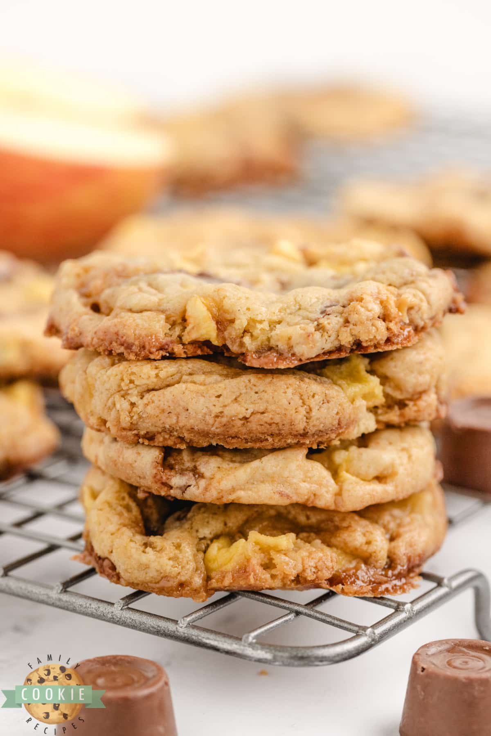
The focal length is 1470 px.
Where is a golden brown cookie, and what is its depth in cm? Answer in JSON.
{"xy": [244, 310], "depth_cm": 26.0}
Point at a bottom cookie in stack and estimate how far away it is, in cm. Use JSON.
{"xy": [255, 543], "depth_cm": 26.5}
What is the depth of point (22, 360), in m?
0.366
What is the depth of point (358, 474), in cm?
27.1
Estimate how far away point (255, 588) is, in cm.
26.4
